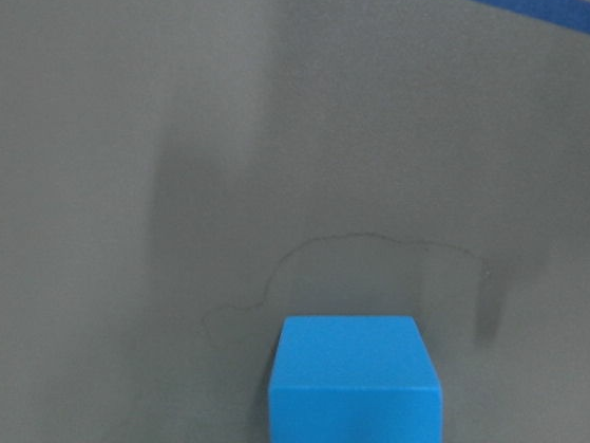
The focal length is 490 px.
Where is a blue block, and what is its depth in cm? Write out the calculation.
Position in the image: (353, 380)
Edge pixels: (270, 379), (437, 379)
Apparent size = 437 − 270 = 167 px
Physical size ≈ 4.5 cm
Distance = focal length × physical size ÷ apparent size = 490 × 4.5 ÷ 167 = 13.2 cm
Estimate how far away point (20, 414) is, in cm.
18.8
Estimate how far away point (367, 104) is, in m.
0.17
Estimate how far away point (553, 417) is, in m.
0.18
